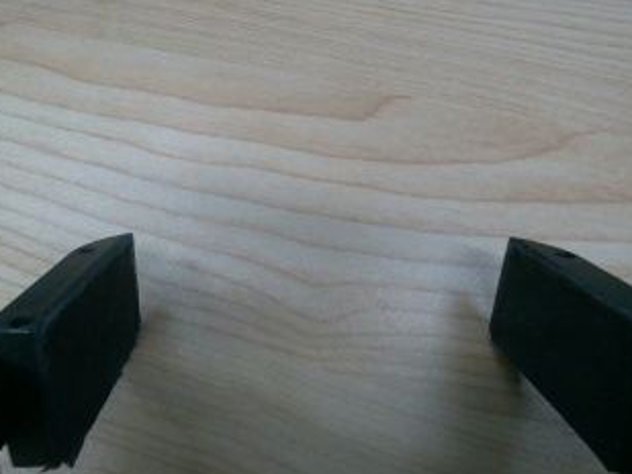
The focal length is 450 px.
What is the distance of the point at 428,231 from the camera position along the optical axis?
0.12 meters

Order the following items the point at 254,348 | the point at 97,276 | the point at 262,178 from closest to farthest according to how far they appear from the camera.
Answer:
1. the point at 97,276
2. the point at 254,348
3. the point at 262,178

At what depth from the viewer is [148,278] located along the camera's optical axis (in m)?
0.10

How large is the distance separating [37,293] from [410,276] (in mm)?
79

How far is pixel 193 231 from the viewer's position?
0.11 metres

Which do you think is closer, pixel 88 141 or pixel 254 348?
pixel 254 348

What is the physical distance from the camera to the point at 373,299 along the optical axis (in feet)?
0.35

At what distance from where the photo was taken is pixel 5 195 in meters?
0.11

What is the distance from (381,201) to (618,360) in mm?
65

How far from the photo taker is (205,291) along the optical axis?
0.10 metres

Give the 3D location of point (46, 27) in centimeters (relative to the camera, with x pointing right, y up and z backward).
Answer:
(-9.2, 7.2, -14.2)

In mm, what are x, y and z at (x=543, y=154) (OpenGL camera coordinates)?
(63, 23, -131)

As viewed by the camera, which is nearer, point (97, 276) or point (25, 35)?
point (97, 276)

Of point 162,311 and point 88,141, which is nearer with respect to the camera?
point 162,311

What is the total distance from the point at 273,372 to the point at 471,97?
10.1 cm

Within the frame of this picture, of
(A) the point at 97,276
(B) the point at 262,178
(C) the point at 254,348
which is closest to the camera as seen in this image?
(A) the point at 97,276

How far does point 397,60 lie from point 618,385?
112 mm

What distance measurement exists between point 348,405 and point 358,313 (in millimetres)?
21

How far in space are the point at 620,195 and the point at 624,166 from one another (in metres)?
0.01

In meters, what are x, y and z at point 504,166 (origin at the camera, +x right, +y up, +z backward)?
(0.051, 0.019, -0.128)

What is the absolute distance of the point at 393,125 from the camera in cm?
13.2

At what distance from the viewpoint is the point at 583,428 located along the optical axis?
71 mm

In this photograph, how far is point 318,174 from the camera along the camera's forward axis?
12.2 centimetres
